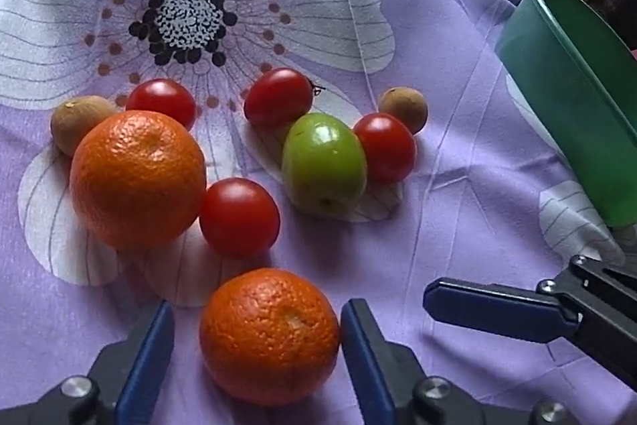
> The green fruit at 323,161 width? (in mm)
32 millimetres.
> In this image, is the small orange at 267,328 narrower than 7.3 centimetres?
Yes.
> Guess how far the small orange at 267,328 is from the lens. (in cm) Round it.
11 centimetres.
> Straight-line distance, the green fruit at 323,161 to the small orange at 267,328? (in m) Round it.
0.07 metres.
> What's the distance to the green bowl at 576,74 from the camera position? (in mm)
165 millimetres.
